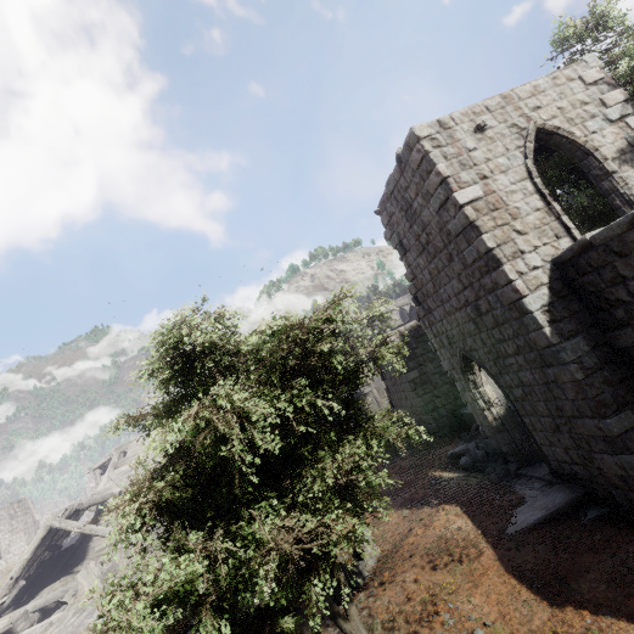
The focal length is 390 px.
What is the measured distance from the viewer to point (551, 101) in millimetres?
10410

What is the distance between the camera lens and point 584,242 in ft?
27.0

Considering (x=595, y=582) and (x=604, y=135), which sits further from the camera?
(x=604, y=135)

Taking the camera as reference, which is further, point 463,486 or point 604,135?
point 463,486

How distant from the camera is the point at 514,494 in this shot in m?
11.7

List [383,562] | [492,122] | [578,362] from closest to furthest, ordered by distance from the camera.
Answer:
[578,362] < [492,122] < [383,562]

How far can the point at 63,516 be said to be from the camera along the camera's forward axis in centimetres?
1922

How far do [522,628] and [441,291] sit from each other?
314 inches

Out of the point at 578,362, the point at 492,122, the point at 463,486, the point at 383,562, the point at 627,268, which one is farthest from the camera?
the point at 463,486

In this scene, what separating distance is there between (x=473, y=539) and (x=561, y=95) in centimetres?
1172

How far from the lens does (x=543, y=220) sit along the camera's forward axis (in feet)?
31.3

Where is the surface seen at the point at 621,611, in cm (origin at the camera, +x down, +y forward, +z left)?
(494, 725, -512)

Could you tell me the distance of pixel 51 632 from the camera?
42.9 ft

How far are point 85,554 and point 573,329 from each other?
26822 millimetres

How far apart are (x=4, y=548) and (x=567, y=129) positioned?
4980 cm

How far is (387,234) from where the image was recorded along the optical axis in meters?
13.9

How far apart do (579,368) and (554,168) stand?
6609 mm

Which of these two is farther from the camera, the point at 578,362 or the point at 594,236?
the point at 578,362

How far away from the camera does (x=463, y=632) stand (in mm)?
7973

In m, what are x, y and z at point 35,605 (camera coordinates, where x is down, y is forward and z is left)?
(12.84, 17.73, 12.67)

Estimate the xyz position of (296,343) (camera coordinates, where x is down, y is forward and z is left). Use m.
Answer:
(0.40, 6.25, 0.35)

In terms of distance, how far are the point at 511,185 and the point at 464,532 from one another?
8.79 meters

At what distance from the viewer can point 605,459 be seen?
9.03 metres
